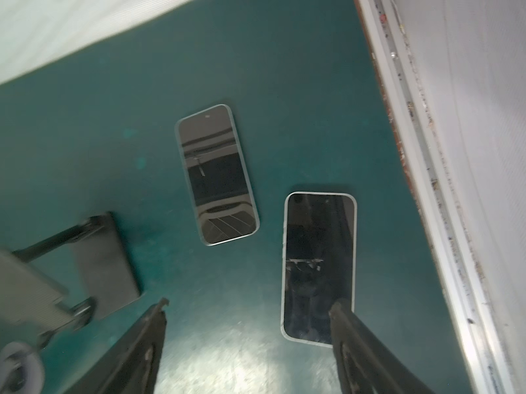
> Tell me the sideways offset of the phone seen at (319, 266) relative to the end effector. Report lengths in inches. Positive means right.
3.0
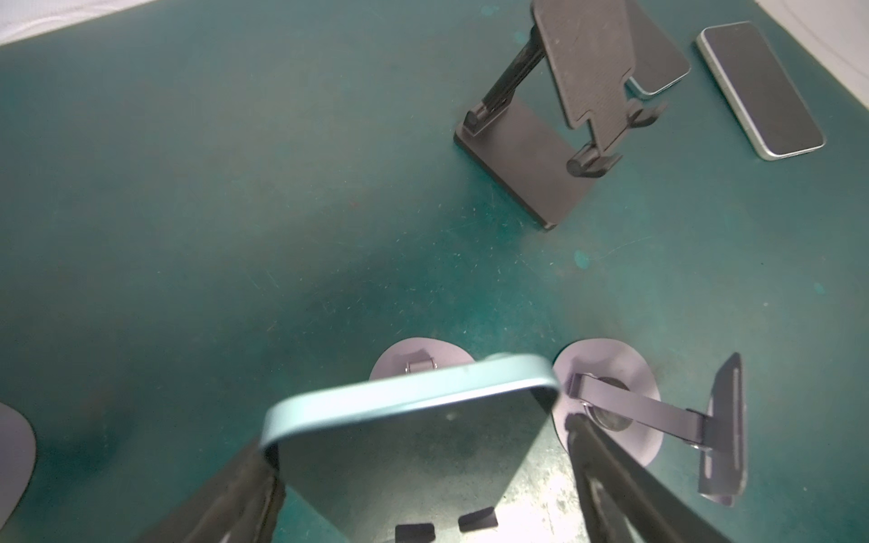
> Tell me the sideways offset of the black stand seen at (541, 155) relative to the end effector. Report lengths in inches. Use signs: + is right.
3.9
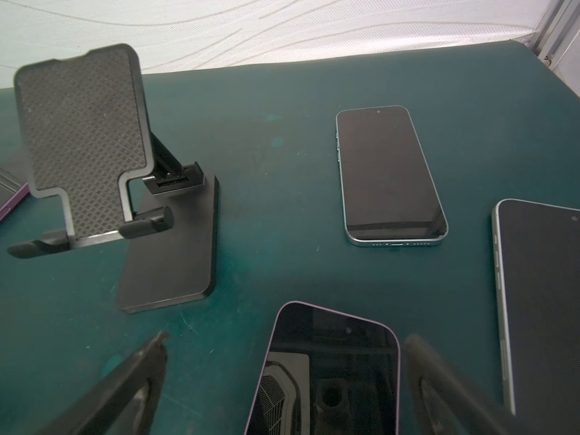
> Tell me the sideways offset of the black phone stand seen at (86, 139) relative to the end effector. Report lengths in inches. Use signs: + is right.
-4.0
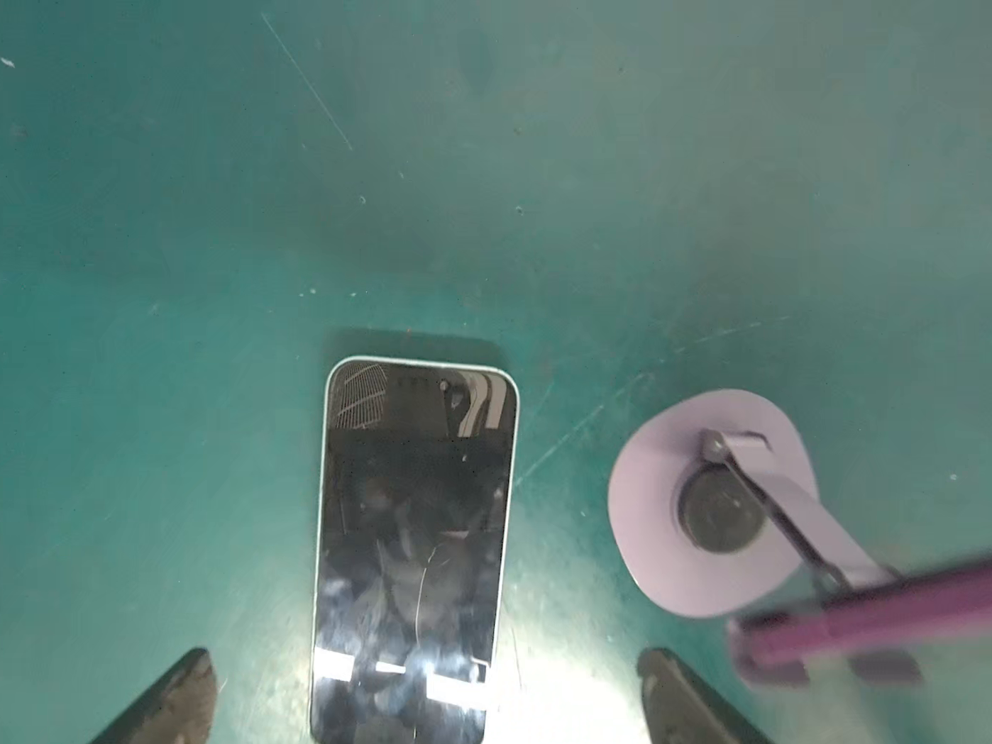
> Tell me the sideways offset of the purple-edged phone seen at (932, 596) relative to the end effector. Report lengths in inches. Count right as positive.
3.6
